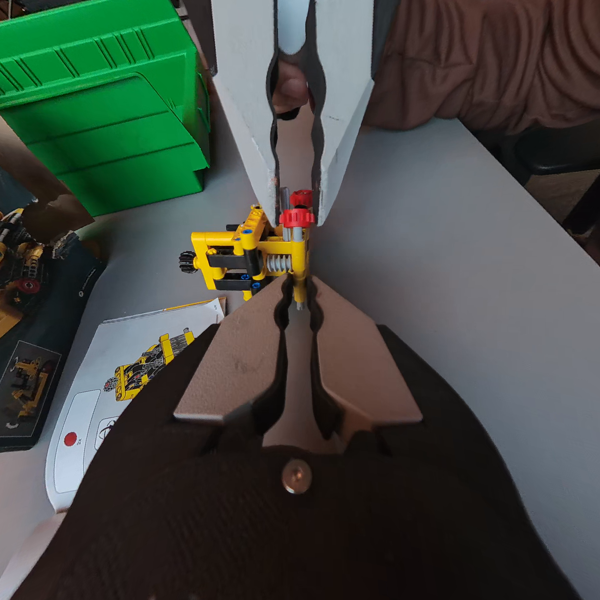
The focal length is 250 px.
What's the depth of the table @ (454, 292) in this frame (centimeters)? Approximately 17.9 cm.
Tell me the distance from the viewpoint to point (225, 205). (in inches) Close to 9.7 in.
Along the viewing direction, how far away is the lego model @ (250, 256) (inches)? Around 4.9 in.
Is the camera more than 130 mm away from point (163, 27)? yes
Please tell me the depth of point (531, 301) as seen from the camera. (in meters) Somewhere near 0.169 m.
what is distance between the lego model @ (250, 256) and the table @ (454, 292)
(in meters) approx 0.146 m
